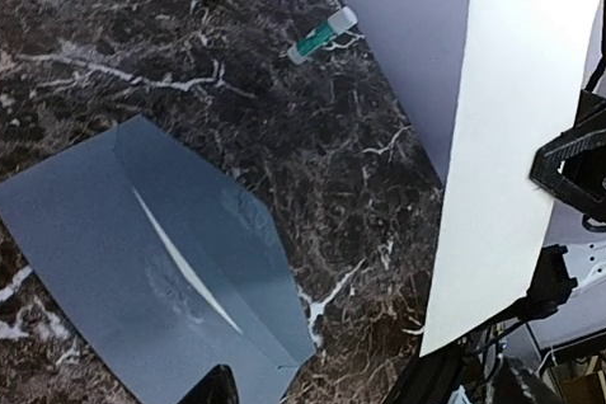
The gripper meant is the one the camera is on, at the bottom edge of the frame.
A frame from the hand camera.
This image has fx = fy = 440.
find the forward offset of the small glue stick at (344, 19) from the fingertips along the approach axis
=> 42.3 cm
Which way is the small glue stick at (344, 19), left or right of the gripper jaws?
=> Left
